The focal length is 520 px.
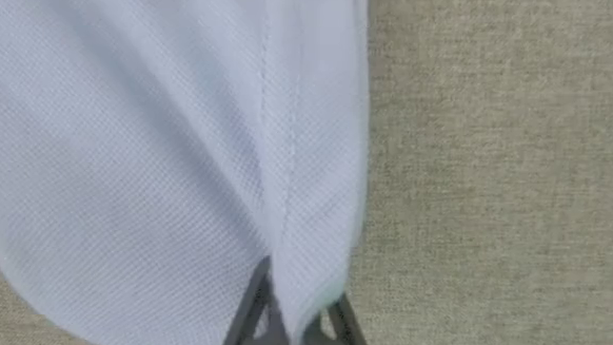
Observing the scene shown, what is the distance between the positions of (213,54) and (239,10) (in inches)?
0.46

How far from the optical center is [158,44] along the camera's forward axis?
0.412 ft

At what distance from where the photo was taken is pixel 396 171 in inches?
5.53

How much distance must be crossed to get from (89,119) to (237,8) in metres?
0.045

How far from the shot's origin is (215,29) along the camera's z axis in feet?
0.406

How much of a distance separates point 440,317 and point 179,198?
80 millimetres

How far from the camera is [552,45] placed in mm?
135

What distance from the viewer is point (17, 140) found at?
0.426ft

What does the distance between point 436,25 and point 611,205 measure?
68mm

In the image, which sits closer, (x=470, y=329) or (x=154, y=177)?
(x=154, y=177)

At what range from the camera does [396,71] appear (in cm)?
13.6

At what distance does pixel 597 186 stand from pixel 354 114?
0.243ft

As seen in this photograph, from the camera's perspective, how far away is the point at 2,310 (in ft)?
0.526

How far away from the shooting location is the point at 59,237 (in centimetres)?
12.7

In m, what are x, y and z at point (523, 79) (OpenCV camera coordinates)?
(0.056, -0.024, 0.136)

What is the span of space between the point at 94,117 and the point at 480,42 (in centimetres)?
9.8

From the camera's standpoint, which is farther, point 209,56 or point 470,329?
point 470,329

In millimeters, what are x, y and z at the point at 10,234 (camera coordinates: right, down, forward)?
(-75, 16, 129)

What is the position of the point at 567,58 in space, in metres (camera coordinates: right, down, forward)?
(0.066, -0.029, 0.136)

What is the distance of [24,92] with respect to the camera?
0.130 meters
